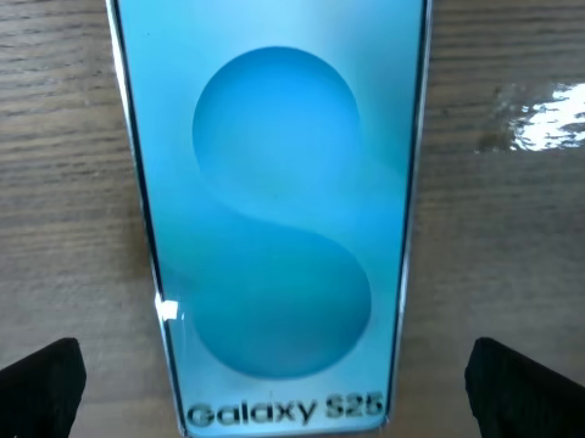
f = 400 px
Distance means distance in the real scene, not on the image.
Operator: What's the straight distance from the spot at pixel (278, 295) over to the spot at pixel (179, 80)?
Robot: 6 cm
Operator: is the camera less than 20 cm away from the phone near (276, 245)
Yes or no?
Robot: yes
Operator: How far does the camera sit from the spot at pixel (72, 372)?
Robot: 9 cm
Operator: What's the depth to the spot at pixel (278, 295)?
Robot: 11 cm
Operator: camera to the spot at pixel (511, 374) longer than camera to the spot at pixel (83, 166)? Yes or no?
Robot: no
